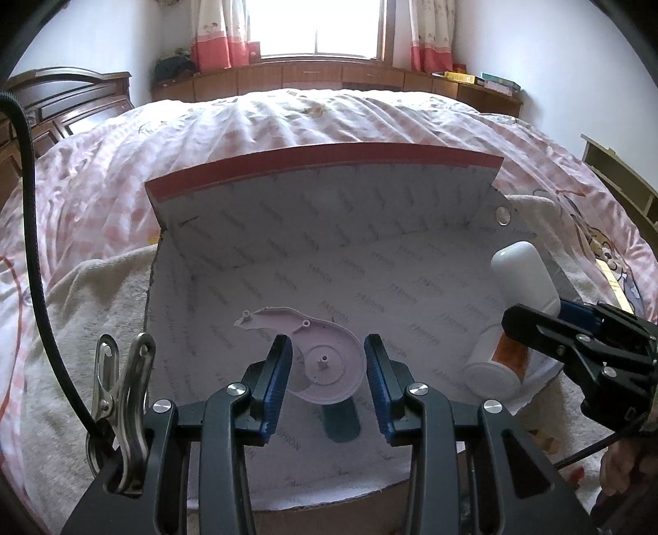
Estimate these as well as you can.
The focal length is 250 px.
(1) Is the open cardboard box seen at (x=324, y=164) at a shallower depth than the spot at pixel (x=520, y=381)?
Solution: No
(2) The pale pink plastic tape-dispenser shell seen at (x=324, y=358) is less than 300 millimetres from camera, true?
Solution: Yes
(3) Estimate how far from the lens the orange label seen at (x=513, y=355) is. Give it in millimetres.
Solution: 110 millimetres
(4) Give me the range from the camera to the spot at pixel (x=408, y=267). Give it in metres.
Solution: 0.199 metres
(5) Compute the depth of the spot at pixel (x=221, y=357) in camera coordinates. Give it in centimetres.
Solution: 14.7 centimetres
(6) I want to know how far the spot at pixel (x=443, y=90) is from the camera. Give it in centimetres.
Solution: 170.9 centimetres
